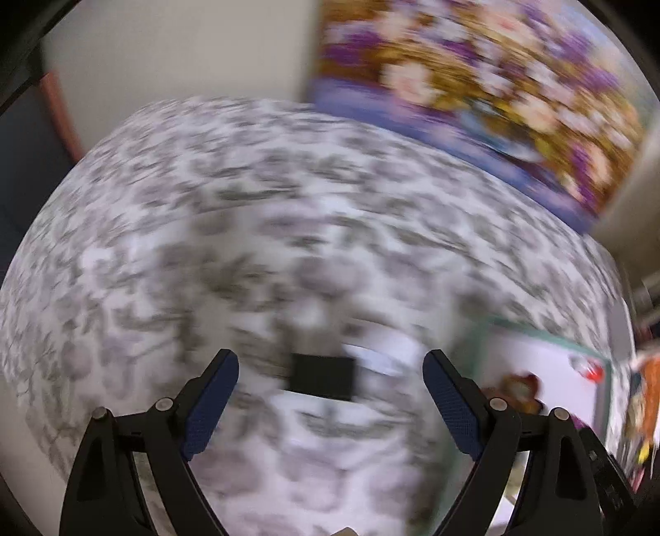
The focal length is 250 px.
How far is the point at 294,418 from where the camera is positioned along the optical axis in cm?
17.6

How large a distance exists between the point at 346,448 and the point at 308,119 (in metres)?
0.438

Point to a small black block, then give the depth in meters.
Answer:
(323,377), 0.156 meters

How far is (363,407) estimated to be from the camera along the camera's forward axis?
18.3 cm

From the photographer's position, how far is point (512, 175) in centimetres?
31.6

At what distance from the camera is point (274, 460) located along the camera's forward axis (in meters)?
0.158

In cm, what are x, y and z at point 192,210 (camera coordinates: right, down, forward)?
(-15.7, -8.5, 25.4)

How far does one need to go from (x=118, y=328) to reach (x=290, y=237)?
0.670ft

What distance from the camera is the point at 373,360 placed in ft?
0.626

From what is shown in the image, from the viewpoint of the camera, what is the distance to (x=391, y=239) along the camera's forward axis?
9.89 inches

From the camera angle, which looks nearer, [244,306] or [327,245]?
[244,306]

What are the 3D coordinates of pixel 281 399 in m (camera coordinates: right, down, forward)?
(-0.037, 0.091, 0.181)

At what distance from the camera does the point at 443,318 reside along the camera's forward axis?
22.0cm

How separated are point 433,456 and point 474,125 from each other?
431mm

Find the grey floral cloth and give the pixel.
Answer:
[248,231]

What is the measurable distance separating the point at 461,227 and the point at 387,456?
0.253m

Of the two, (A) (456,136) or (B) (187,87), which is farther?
(B) (187,87)

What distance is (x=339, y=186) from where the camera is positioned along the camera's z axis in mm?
281

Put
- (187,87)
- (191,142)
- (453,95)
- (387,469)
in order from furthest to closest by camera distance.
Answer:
(187,87) → (191,142) → (453,95) → (387,469)
